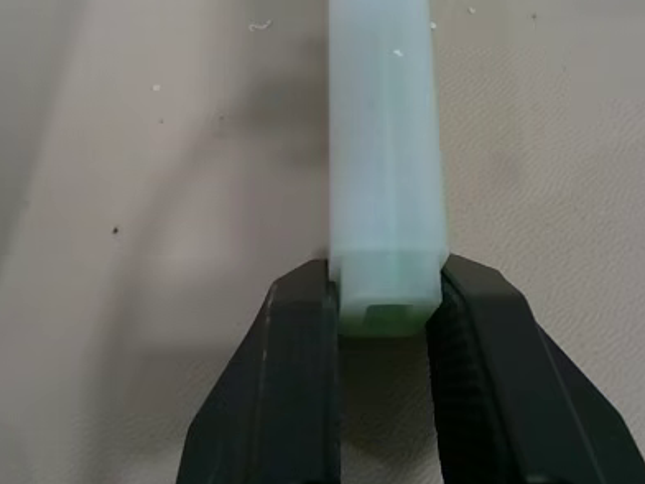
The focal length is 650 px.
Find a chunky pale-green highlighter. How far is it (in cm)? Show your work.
Position in the image: (384, 99)
Endpoints: (330, 85), (435, 85)
Span in the image = 435 − 330 = 105 px
Real span ≈ 1.5 cm
Distance = focal length × real span ÷ span in the image = 650 × 1.5 ÷ 105 = 9.3 cm
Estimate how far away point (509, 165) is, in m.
0.109
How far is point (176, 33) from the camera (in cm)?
12.5
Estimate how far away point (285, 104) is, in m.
0.118
